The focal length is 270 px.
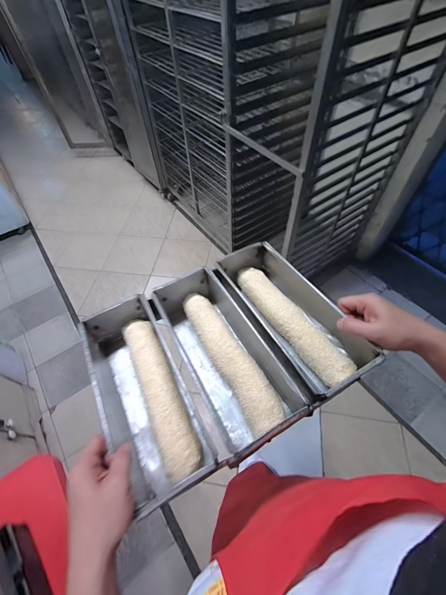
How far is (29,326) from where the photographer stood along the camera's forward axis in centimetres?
182.0

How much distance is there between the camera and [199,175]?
196.3 centimetres

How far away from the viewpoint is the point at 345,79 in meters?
1.467

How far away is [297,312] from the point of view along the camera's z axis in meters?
0.503

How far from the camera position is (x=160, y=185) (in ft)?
8.277

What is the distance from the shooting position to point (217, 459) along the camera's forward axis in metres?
0.336

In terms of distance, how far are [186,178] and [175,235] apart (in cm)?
46.2

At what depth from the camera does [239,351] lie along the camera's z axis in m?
0.474

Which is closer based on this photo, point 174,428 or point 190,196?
point 174,428

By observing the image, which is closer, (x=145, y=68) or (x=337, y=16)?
(x=337, y=16)

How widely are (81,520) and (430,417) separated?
1.711m

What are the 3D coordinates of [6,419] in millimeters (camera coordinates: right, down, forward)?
(-959, 540, 1185)

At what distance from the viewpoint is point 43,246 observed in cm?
232.7

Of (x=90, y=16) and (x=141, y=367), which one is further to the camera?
(x=90, y=16)

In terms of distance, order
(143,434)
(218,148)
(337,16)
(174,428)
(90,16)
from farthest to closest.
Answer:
(90,16) → (218,148) → (337,16) → (143,434) → (174,428)

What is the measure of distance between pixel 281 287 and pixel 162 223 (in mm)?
2070

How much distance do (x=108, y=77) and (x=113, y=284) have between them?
1707 mm

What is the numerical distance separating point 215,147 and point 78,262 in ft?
4.572

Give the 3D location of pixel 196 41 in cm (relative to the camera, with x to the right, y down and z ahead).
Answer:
(-14.1, -136.5, 143.1)

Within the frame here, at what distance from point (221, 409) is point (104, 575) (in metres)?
0.236

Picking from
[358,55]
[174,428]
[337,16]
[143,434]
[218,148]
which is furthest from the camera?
[218,148]

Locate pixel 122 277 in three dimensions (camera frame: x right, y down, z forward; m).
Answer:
(-0.765, -0.151, 2.028)

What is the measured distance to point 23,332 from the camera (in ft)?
5.856
